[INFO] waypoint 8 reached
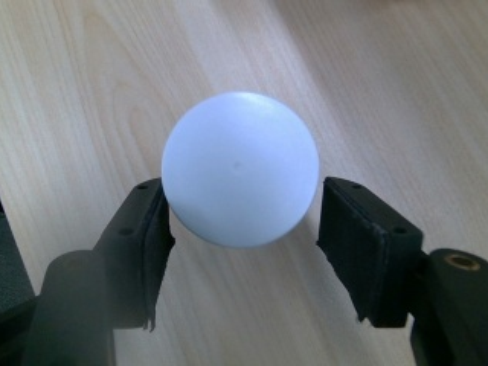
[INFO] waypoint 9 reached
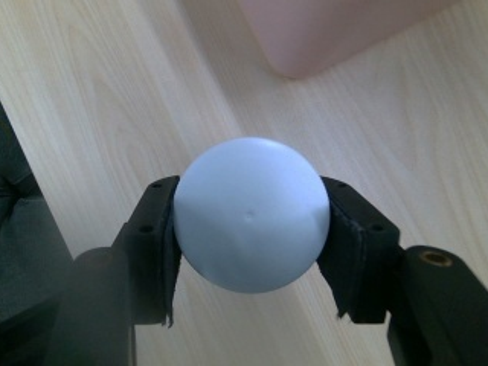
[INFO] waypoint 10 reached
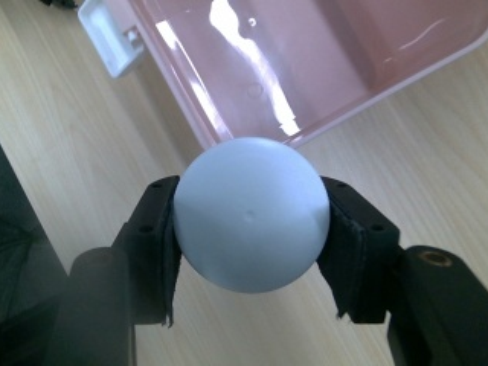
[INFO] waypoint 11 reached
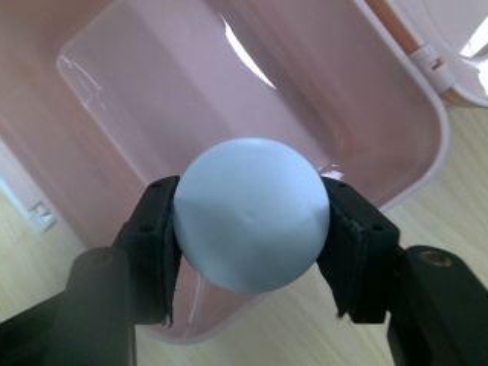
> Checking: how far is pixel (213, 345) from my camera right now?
28.1 centimeters
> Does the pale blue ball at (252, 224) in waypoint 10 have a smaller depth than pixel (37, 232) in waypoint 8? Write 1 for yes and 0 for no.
1
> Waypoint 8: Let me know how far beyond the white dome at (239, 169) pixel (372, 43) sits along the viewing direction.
5.5 centimeters
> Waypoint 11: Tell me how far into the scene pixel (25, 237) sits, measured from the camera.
26.8 centimeters
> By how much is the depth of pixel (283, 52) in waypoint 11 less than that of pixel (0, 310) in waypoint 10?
10.0 centimeters
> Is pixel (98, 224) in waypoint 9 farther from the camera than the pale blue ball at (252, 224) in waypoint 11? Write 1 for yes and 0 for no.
1
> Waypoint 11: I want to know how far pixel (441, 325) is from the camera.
5.5 centimeters
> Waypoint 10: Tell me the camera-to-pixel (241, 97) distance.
28.7 centimeters
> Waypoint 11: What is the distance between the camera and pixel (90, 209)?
17.0 centimeters
